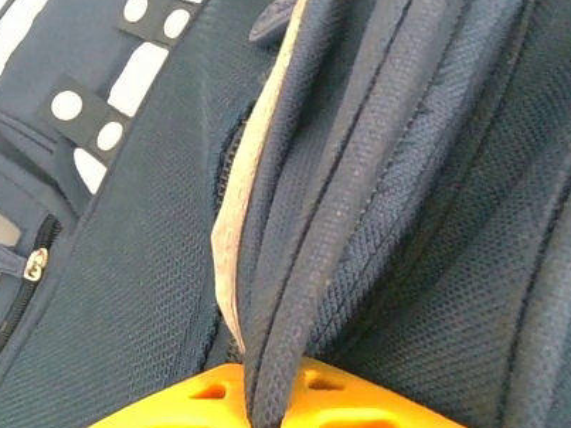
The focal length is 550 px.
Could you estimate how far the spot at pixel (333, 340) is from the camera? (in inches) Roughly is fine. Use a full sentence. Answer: Seen from the camera, the spot at pixel (333, 340) lies at a depth of 3 inches.
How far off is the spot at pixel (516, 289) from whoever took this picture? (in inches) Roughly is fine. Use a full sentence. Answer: The scene depth at the spot at pixel (516, 289) is 3 inches.
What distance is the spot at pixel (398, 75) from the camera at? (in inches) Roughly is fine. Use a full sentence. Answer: The camera's distance to the spot at pixel (398, 75) comes out to 3 inches.
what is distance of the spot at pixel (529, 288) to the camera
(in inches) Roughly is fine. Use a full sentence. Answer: The spot at pixel (529, 288) is at a depth of 3 inches.
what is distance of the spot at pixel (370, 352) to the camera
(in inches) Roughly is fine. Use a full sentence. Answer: The distance between the lens and the spot at pixel (370, 352) is 3 inches.
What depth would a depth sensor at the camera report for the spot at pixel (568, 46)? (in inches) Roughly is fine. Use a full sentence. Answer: From the viewpoint of this photo, the spot at pixel (568, 46) is 3 inches away.
